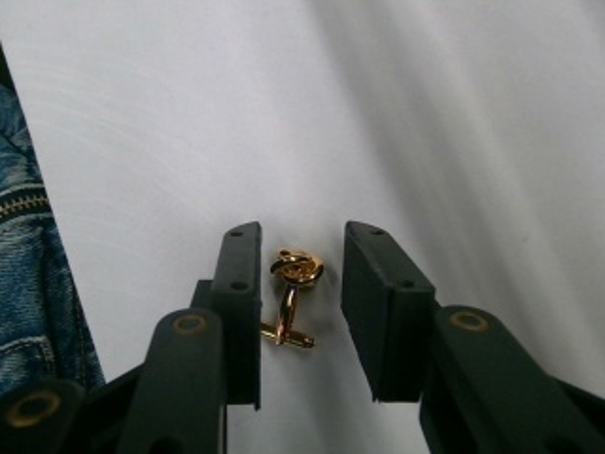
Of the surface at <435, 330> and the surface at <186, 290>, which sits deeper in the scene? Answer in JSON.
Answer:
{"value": "surface at <186, 290>"}
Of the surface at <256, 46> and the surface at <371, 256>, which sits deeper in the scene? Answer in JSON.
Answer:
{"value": "surface at <256, 46>"}
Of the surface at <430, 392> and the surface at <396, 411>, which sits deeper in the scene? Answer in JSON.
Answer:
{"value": "surface at <396, 411>"}
